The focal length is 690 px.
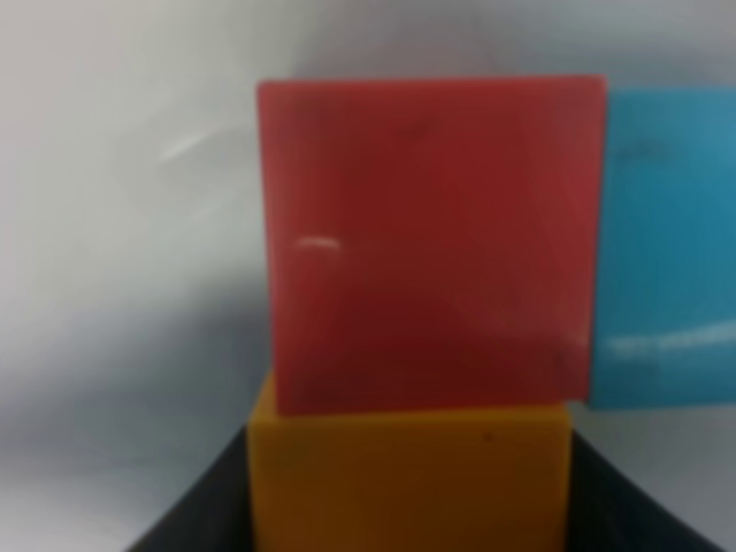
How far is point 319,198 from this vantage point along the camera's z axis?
0.086 metres

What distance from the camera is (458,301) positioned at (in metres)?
0.090

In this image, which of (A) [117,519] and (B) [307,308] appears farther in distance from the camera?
(A) [117,519]

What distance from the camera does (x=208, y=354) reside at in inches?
5.02

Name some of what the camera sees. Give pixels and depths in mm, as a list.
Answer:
- orange block [411, 474]: 92 mm
- red block [427, 236]: 87 mm

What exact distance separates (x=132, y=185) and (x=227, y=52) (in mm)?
28

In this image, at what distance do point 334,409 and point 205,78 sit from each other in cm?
6.2

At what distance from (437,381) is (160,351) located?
0.059 m

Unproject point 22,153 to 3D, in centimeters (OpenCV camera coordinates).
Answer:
(-5.9, -2.2, 12.0)

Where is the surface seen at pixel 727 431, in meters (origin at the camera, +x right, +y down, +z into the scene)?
(0.068, 0.028, 0.131)

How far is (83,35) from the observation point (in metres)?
0.116

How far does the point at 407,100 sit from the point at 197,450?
0.264ft

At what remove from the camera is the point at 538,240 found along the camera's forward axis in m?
0.089

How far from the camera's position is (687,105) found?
9.6 cm

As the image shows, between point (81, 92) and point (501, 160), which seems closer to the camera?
point (501, 160)

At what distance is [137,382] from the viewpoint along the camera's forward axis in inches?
5.05

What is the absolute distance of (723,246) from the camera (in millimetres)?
100
